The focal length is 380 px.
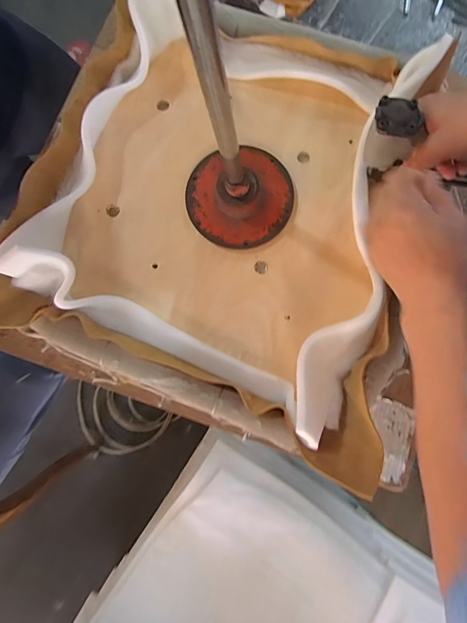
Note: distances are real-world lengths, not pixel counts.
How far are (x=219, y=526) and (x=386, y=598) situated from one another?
1.438ft

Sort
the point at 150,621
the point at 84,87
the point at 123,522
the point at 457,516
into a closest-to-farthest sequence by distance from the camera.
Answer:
1. the point at 457,516
2. the point at 84,87
3. the point at 150,621
4. the point at 123,522

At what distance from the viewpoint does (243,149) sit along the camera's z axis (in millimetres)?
498

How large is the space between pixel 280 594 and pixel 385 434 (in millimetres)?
757

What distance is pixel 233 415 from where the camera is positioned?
1.627 ft

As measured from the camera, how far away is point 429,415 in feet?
1.06

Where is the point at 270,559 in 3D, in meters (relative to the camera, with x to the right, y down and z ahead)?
(0.105, 0.609, 1.087)

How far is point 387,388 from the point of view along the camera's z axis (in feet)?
1.76

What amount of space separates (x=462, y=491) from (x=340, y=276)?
0.27 m

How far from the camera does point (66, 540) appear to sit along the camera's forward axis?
1.79 m

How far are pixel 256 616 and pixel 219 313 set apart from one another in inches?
37.05

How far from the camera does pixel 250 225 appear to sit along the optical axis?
50.0 centimetres

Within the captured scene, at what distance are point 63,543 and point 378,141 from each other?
6.337ft

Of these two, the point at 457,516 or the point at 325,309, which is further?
the point at 325,309

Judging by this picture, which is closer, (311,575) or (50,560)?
(311,575)

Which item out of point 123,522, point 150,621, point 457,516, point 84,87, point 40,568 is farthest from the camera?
point 123,522

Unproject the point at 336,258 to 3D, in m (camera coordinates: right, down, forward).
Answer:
(0.141, -0.074, 0.493)

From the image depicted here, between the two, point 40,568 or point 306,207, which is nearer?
point 306,207

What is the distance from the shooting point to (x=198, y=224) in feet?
1.66

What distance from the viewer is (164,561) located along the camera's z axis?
1112mm

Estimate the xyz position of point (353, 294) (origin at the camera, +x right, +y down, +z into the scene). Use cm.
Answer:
(15.9, -2.6, 48.5)

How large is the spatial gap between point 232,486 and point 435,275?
911 millimetres

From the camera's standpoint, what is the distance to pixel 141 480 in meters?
2.04
